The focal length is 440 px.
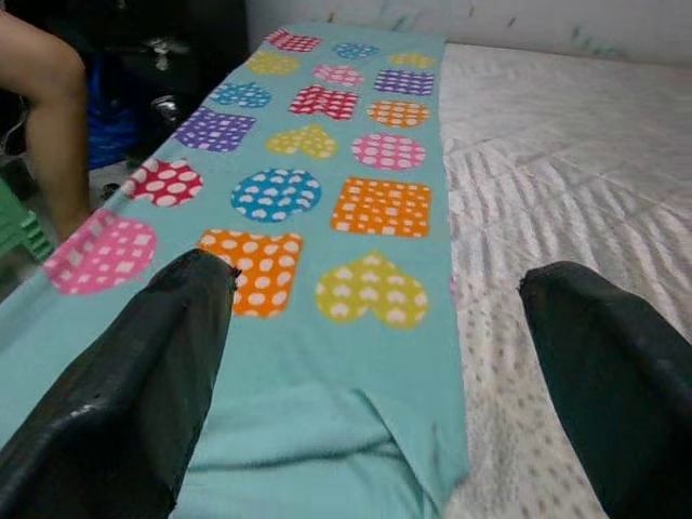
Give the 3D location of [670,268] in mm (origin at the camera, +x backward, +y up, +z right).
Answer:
(-568, -14, 419)

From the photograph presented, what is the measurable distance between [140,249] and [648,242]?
0.68m

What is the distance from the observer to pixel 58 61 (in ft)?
2.87

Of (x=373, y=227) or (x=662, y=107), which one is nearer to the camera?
(x=373, y=227)

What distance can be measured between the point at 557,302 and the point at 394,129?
786mm

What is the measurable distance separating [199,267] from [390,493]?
0.31 m

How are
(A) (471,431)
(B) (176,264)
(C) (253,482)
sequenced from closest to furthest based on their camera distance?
(B) (176,264), (C) (253,482), (A) (471,431)

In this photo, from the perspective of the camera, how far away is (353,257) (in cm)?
55.2

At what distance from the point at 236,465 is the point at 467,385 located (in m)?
0.22

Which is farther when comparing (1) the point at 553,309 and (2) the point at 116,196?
(2) the point at 116,196

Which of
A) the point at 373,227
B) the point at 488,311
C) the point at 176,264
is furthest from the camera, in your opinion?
the point at 373,227

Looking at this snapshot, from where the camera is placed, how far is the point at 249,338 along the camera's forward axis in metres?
0.45

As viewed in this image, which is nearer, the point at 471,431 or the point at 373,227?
the point at 471,431

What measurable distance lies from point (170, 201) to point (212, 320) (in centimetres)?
59.4

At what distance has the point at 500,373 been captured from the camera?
1.432 ft

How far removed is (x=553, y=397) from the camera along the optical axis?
9.1 cm

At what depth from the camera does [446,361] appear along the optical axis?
438 millimetres

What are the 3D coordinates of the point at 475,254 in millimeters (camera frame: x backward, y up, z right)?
(-572, 4, 168)

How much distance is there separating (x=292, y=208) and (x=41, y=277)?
310 mm

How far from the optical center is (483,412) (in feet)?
1.32

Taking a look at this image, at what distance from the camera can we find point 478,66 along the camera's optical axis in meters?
1.13

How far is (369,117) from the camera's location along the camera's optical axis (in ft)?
2.84

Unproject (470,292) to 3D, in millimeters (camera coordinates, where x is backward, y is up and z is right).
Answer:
(-520, -41, 147)
